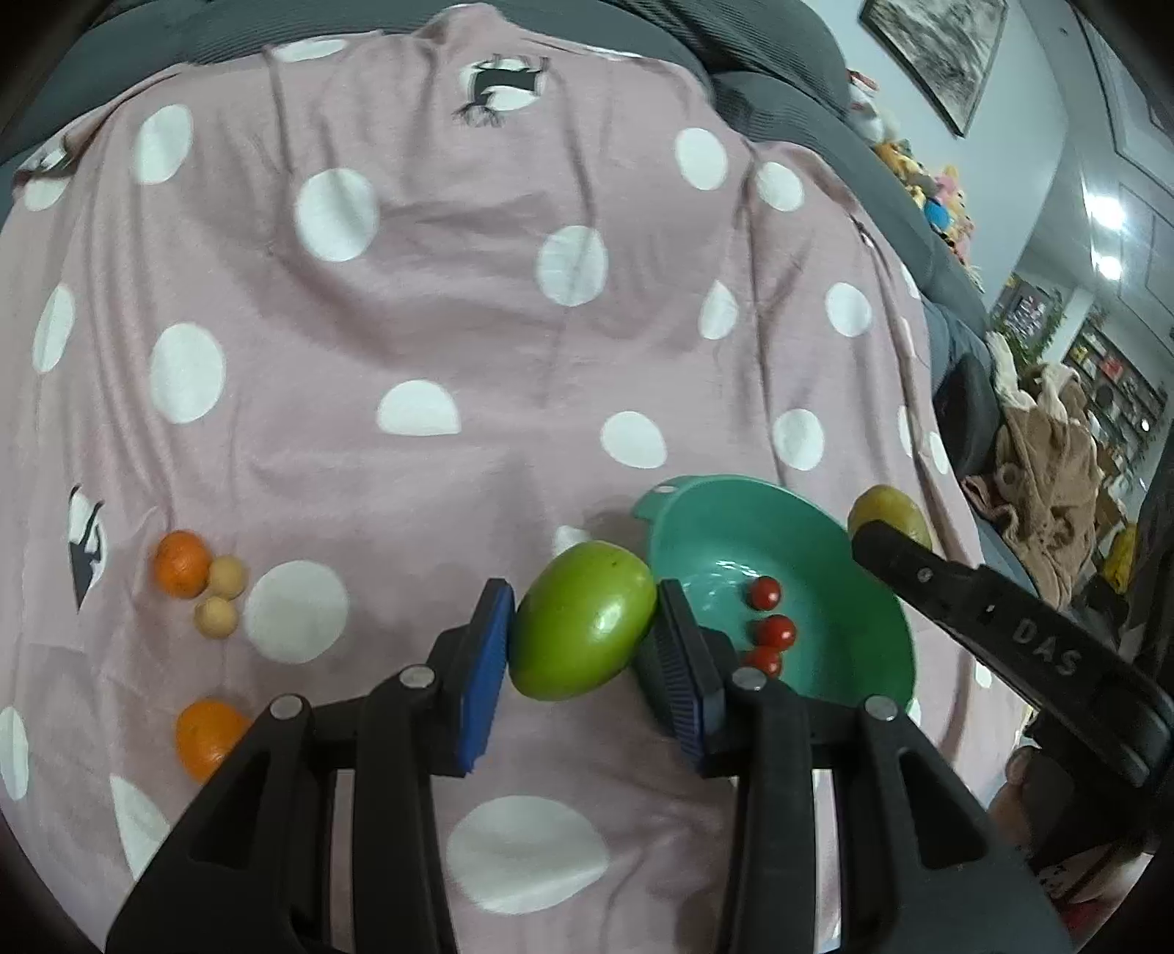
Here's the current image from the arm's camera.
Question: Is it wrong to say that the red tomato at column 764, row 591 sits right of the green fruit at column 585, row 614 from the camera's point of view?
Options: yes | no
Answer: no

Question: If a flash went off at the camera, which object would its light reach last, the green fruit at column 585, row 614 or the red tomato at column 764, row 591?
Options: the red tomato | the green fruit
Answer: the red tomato

Question: Project the centers of the red tomato at column 764, row 591 and the green fruit at column 585, row 614 onto the image's horizontal axis. Which end of the resulting interval, left or right, comes from the green fruit at column 585, row 614?
Options: right | left
Answer: left

